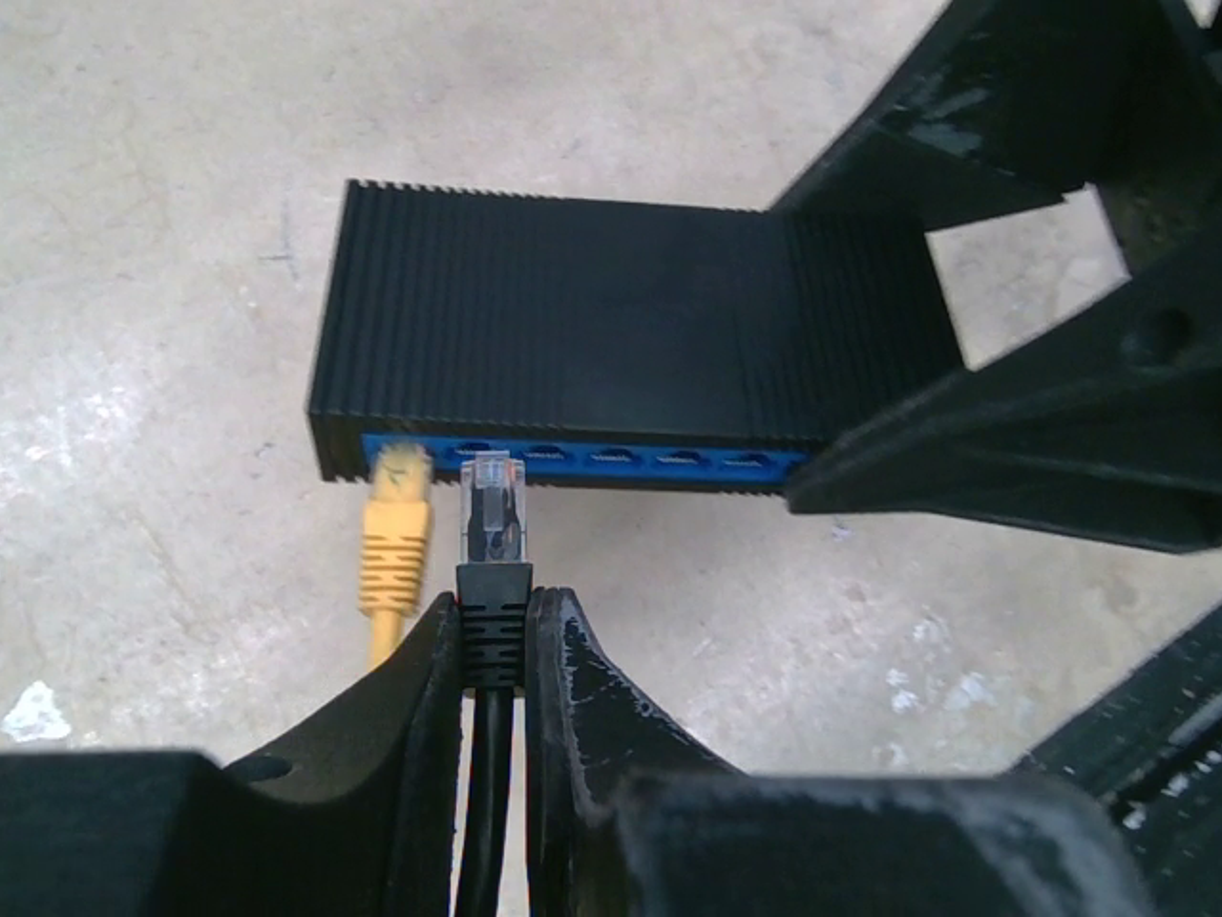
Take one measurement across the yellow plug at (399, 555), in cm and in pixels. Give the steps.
True span ≈ 1.2 cm
Edge pixels: (363, 554), (426, 557)
Span in pixels = √((426 - 363)² + (557 - 554)²) = 63 px
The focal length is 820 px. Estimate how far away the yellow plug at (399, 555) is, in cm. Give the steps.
Distance = focal length × true span / span in pixels = 820 × 1.2 / 63 = 15.6 cm
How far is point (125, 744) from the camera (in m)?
0.235
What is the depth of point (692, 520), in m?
0.270
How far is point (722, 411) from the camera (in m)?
0.167
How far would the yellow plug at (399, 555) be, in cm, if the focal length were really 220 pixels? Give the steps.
Distance = focal length × true span / span in pixels = 220 × 1.2 / 63 = 4.2 cm
